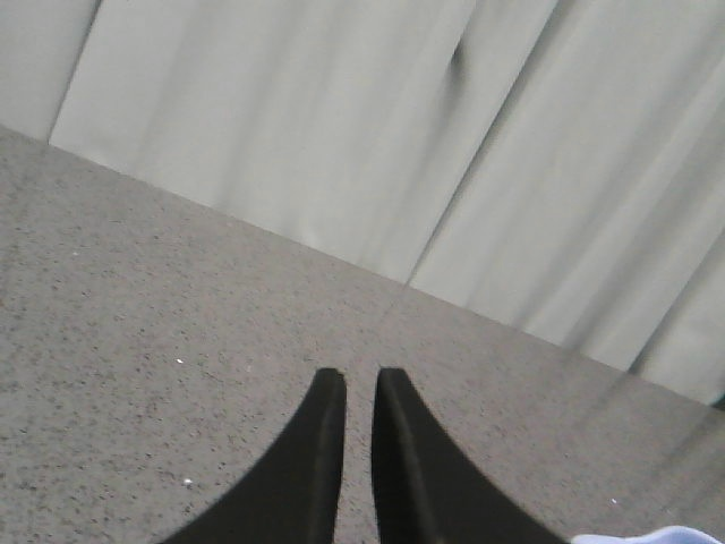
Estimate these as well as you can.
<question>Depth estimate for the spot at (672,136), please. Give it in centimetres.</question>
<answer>66.6 cm</answer>
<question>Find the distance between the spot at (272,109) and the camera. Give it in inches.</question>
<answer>23.5 in</answer>
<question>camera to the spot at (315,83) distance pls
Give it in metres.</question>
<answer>0.589 m</answer>
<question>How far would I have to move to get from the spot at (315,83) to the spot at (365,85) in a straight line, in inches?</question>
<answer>2.1 in</answer>
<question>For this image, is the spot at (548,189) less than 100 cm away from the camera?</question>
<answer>yes</answer>
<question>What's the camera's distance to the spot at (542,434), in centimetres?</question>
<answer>53.2 cm</answer>
